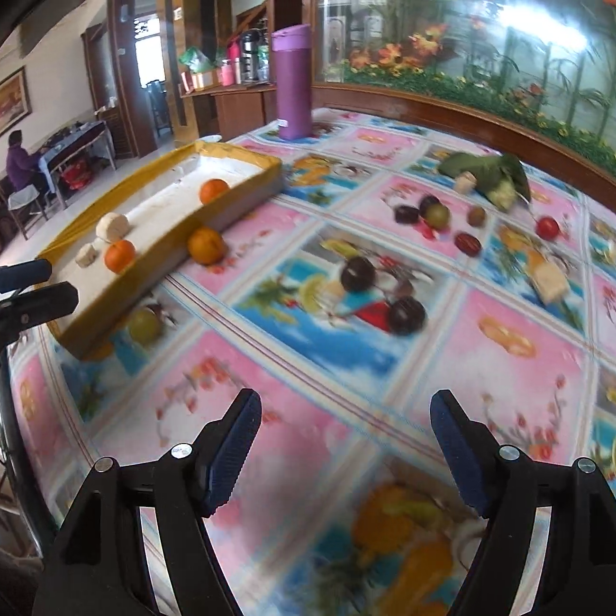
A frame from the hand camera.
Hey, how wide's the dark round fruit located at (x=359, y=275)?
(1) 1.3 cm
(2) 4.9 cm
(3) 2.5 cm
3
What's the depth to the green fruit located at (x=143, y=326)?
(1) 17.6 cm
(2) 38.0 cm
1
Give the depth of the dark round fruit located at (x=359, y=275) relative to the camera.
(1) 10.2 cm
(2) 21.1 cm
2
